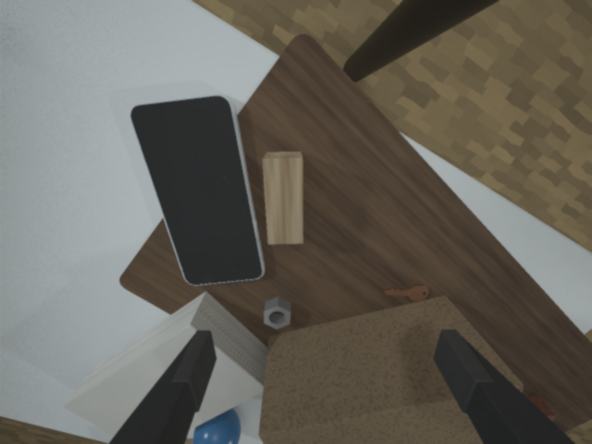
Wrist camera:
How far do the fingertips need to slide left or right to match up with the block at column 284, row 197? (in inches) Just the number. Positive means right.
Answer:
-0.9
To grab the nut, do I steer left or right?
Answer:
left
How far should you strafe to line up with the ball? (in inches) Just the number. Use signs: + is right.
Answer:
-3.9
